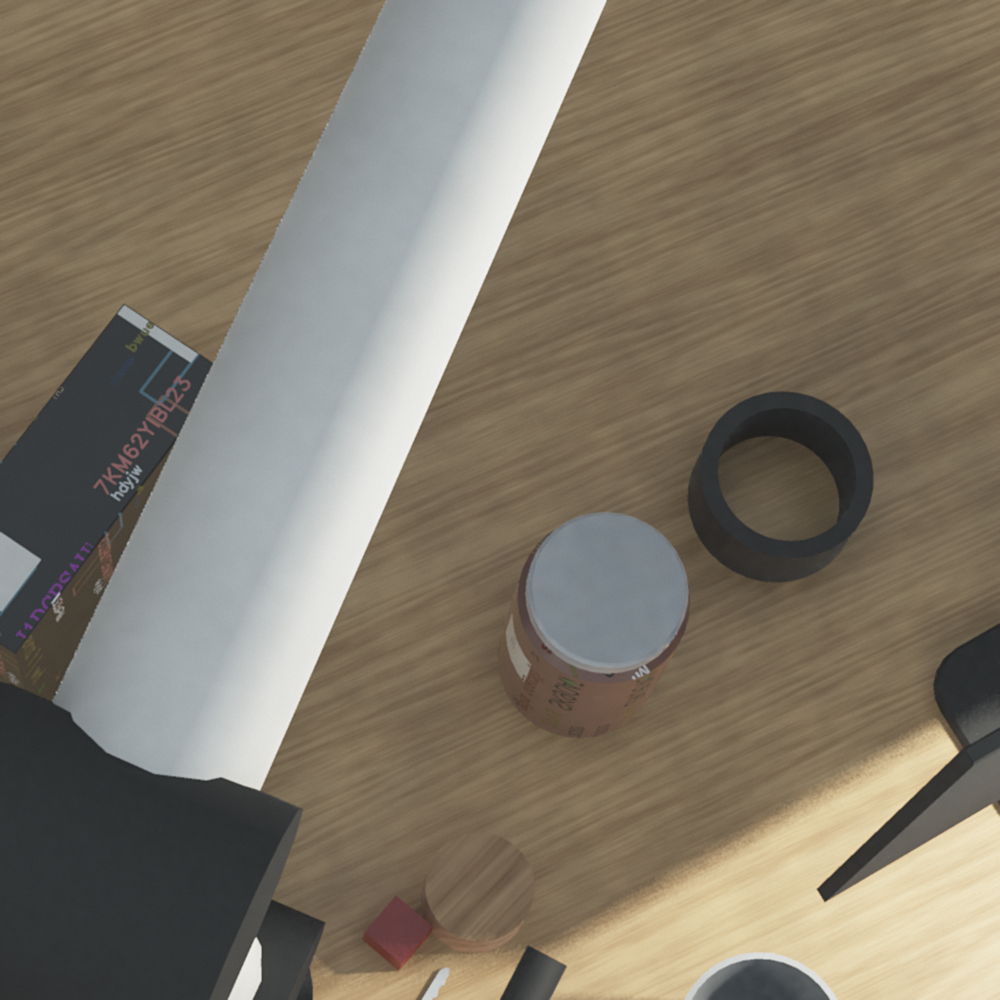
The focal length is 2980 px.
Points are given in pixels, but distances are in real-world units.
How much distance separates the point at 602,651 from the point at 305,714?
0.205 meters

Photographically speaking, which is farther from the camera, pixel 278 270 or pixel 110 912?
pixel 278 270

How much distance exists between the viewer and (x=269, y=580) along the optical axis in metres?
0.936

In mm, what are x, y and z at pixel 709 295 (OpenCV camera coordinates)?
(119, -117, 1697)

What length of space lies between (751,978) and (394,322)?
64.8cm

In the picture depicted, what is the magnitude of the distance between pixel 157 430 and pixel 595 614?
239 millimetres

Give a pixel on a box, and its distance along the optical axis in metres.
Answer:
(85, 490), 1.398 metres

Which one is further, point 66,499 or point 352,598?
point 352,598

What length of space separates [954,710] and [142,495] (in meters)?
0.482

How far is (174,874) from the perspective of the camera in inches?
34.73

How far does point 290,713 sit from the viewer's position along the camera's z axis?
3.117 ft

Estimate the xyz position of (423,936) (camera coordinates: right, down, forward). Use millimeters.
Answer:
(-40, 227, 1547)

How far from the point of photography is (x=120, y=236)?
167.7 centimetres

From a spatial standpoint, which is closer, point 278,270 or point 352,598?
point 278,270

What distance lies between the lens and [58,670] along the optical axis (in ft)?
4.856

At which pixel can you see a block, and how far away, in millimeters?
(397, 933), 1546 millimeters

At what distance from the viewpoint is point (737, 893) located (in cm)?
159.4

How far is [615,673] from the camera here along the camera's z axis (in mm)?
1489

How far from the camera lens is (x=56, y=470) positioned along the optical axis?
4.593 feet
